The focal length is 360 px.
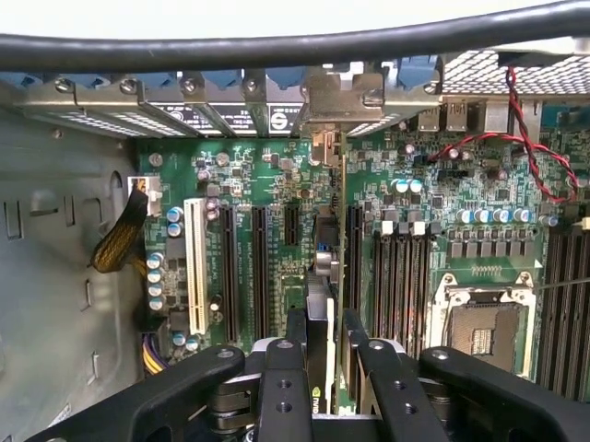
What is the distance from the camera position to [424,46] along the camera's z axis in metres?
0.081

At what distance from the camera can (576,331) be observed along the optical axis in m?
0.259

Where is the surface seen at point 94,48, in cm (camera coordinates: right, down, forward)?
(-4.2, -3.8, 7.6)

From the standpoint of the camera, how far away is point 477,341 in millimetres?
256

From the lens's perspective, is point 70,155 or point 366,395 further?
point 70,155

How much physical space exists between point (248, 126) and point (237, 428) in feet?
0.455

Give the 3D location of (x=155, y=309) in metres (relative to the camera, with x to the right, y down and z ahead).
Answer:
(-0.089, 0.054, 0.231)

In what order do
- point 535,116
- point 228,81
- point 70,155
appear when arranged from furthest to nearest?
point 535,116 → point 70,155 → point 228,81

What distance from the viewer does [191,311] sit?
0.742 ft

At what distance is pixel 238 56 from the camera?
0.079 m

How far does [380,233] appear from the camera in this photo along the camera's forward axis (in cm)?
22.3

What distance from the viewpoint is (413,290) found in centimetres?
24.5

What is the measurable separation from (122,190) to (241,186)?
2.83 inches

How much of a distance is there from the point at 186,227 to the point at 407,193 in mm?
143

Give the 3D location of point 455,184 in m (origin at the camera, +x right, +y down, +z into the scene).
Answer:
(0.108, -0.027, 0.241)

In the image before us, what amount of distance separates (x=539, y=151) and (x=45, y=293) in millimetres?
294

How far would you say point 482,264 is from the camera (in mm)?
249

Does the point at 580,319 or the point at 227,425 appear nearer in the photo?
the point at 227,425

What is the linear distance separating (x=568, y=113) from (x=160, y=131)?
0.817 ft

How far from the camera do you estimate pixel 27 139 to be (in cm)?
13.3

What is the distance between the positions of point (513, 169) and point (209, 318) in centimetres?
22.6

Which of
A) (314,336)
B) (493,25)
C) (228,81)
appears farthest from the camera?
(314,336)

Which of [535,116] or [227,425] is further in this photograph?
[535,116]
